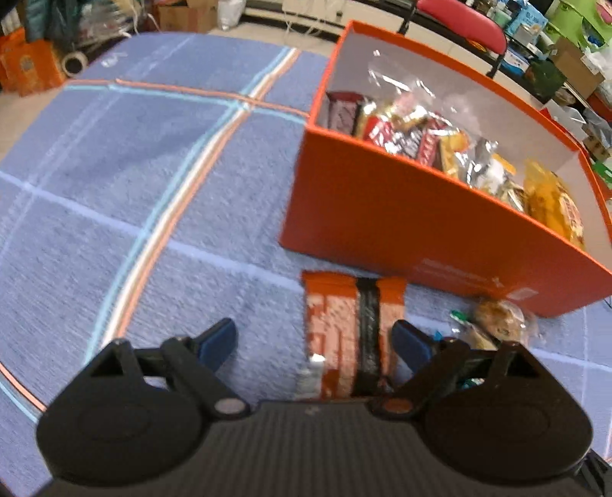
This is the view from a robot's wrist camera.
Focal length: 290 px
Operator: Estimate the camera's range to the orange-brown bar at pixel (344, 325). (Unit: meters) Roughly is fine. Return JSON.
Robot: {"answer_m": 0.16}
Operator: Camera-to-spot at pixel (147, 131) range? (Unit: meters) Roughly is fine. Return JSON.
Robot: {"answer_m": 0.21}
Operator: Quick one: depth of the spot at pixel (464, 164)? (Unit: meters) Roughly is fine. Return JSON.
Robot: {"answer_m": 0.19}
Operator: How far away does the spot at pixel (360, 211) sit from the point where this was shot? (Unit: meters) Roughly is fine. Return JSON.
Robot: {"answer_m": 0.13}
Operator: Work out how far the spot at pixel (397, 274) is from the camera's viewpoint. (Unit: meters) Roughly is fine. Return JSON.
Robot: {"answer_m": 0.18}
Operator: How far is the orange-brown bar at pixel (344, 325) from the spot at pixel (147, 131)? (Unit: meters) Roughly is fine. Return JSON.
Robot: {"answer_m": 0.23}
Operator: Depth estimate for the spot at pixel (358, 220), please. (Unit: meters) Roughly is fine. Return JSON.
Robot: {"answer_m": 0.14}
